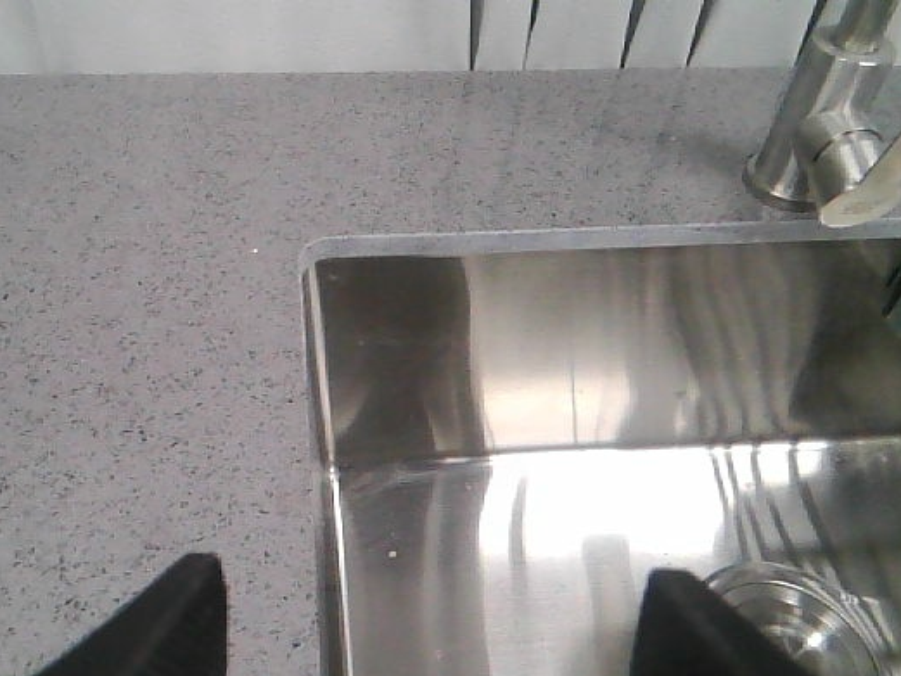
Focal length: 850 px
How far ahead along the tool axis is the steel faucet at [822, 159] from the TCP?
The steel faucet at [822, 159]: 13.8 in.
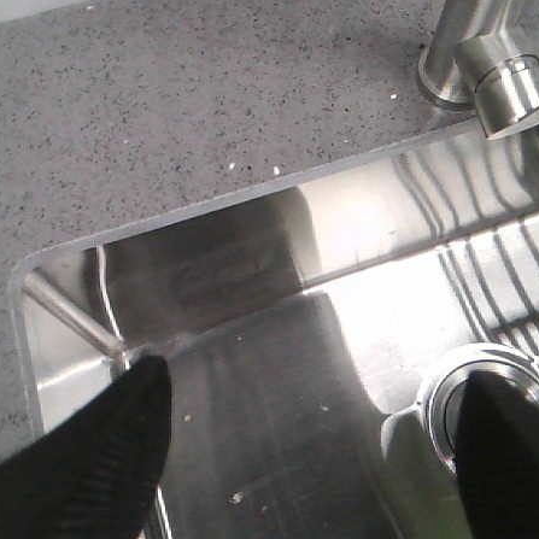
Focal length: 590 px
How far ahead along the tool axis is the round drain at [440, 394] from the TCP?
The round drain at [440, 394]: 11.8 in.
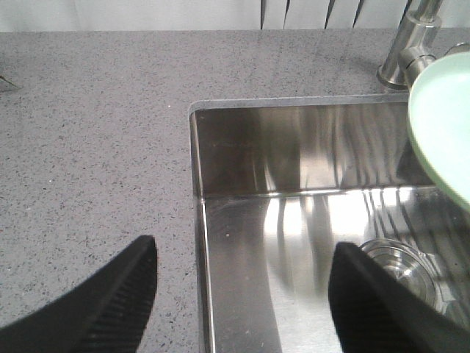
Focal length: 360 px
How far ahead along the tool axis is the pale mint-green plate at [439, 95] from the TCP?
The pale mint-green plate at [439, 95]: 10.4 in.
